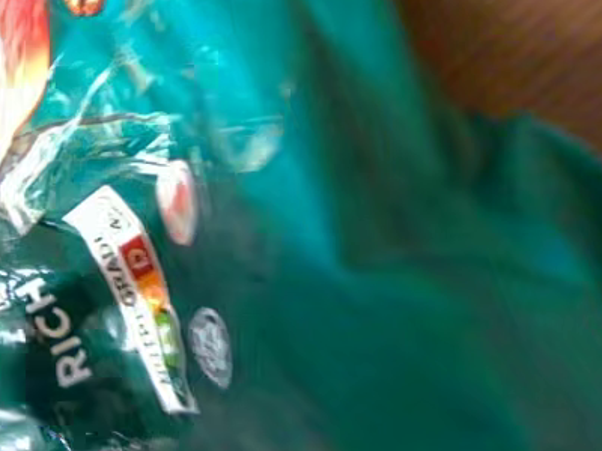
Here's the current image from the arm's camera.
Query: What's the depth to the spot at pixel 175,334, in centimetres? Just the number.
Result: 8.7
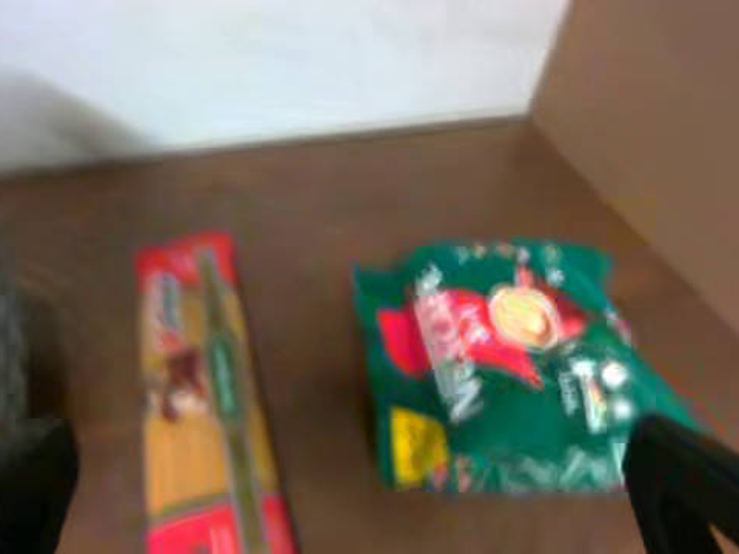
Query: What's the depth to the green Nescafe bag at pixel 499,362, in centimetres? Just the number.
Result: 35.6
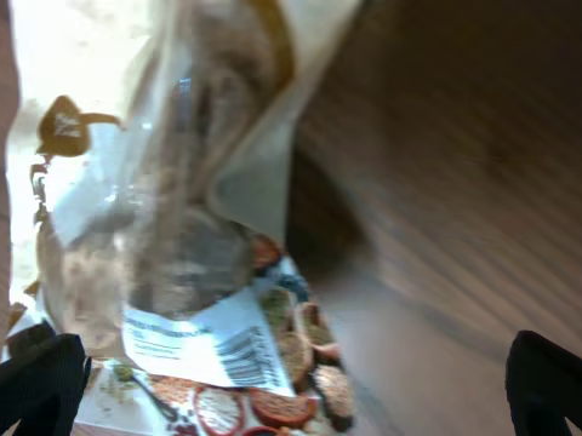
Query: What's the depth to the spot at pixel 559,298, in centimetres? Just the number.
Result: 15.0
